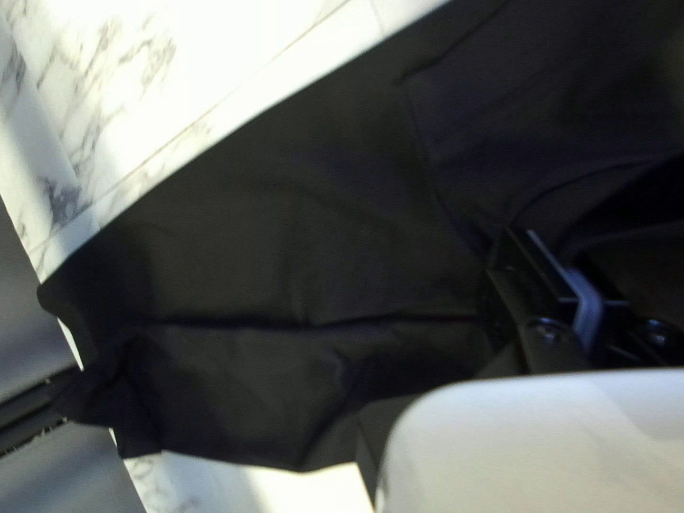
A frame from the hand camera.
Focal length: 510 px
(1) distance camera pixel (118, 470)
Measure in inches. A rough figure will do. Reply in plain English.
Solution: The depth of pixel (118, 470) is 22 inches.
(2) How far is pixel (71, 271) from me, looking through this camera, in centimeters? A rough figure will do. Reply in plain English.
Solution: Looking through the camera, pixel (71, 271) is about 45 centimeters away.
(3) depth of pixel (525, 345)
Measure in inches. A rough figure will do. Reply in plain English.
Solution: In this image, the depth of pixel (525, 345) is roughly 4 inches.
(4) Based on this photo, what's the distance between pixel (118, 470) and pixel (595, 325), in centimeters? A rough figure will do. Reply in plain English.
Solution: As the crow flies, pixel (118, 470) to pixel (595, 325) is 57 centimeters.
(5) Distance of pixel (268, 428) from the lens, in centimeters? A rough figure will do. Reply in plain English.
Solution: From the viewpoint of this photo, pixel (268, 428) is 37 centimeters away.
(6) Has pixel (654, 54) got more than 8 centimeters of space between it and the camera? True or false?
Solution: true
